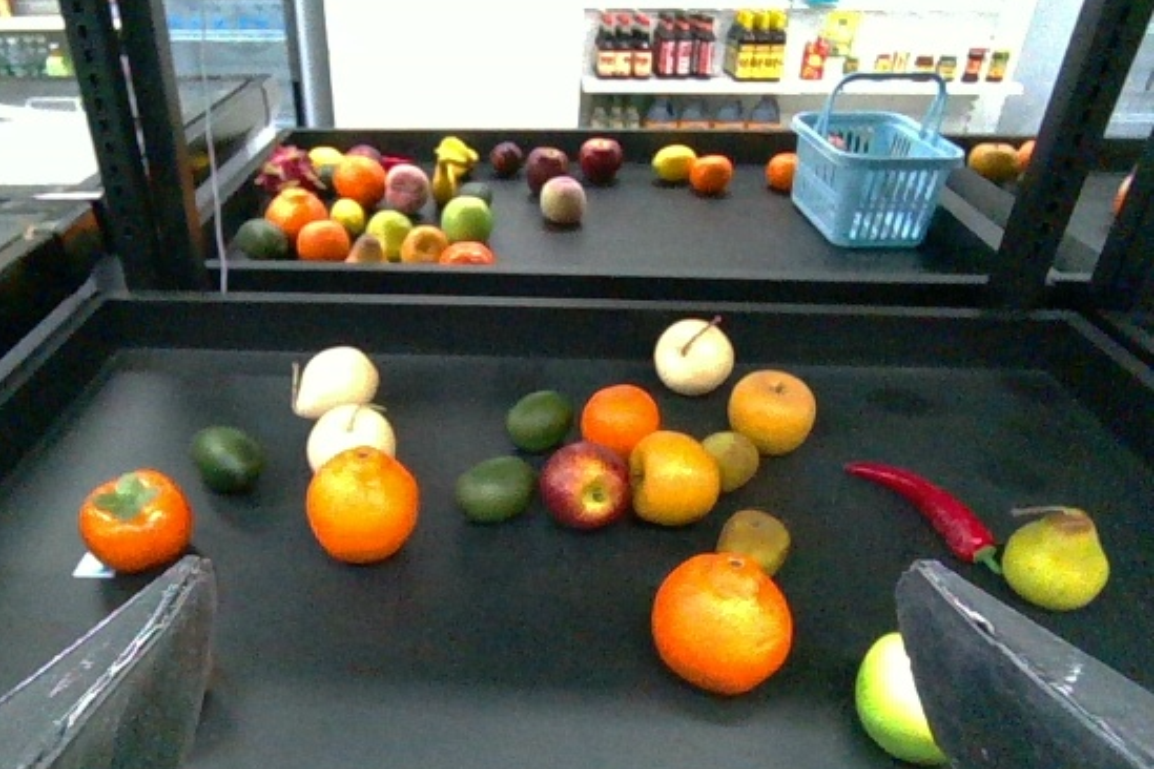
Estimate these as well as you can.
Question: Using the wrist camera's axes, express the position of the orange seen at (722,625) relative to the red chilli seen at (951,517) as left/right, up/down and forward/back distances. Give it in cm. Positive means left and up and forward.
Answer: (+24.9, -5.2, -15.7)

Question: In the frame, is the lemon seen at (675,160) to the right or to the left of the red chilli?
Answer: left

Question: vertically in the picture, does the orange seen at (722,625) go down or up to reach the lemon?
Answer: up

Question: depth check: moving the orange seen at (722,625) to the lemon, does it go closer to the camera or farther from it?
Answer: farther

